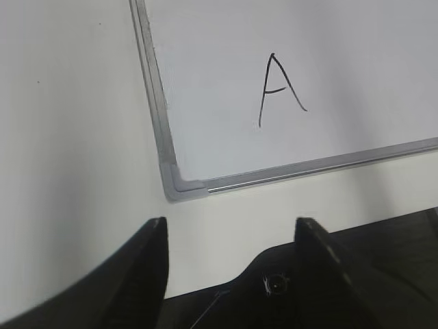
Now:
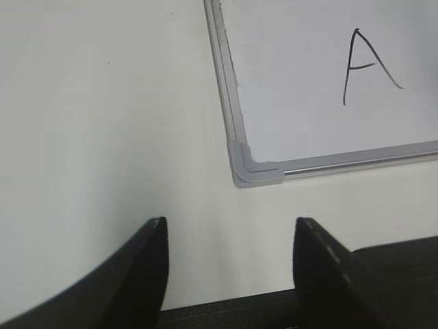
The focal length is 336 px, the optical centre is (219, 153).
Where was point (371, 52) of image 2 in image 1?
[284, 76]
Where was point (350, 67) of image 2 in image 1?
[265, 91]
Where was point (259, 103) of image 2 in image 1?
[187, 126]
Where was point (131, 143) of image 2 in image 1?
[68, 167]
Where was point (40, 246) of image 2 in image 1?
out of view
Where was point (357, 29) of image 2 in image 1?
[273, 54]
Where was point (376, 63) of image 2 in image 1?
[287, 87]
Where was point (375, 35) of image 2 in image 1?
[287, 61]
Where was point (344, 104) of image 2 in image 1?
[259, 126]
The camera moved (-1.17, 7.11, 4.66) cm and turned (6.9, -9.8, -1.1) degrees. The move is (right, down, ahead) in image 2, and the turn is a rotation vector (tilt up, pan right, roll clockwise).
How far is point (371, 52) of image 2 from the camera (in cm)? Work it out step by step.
Same point in image 1: (284, 76)
Lens distortion: small
Without the rotation = (284, 76) rotated by (-6.9, 9.8, 1.1) degrees = (345, 117)
Disparity in y = 117 - 52 = 65 px
Pixels from centre = 117 - 153 = -36 px
Depth = (focal length · move down - pixels from centre · move ahead) / disparity = (336 · 7.11 - (-36) · 4.66) / 65 = (2388.96 - (-167.76)) / 65 = 2556.72 / 65 = 39.3 cm
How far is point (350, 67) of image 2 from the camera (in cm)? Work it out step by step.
Same point in image 1: (265, 91)
Lens distortion: small
Without the rotation = (265, 91) rotated by (-6.9, 9.8, 1.1) degrees = (325, 132)
Disparity in y = 132 - 67 = 65 px
Pixels from centre = 132 - 153 = -21 px
Depth = (focal length · move down - pixels from centre · move ahead) / disparity = (336 · 7.11 - (-21) · 4.66) / 65 = (2388.96 - (-97.86)) / 65 = 2486.82 / 65 = 38.3 cm
